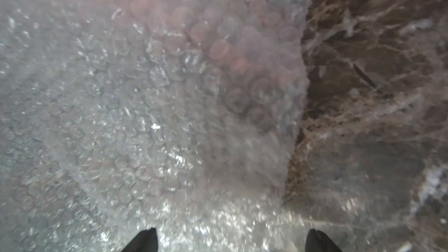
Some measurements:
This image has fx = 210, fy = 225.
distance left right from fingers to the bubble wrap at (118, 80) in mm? That's 76 millimetres left.
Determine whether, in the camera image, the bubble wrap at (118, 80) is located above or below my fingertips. The bubble wrap at (118, 80) appears above the fingertips in the camera image.
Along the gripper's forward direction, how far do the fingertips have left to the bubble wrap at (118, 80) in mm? Estimated 75 millimetres.
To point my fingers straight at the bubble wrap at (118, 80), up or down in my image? Nudge it up.
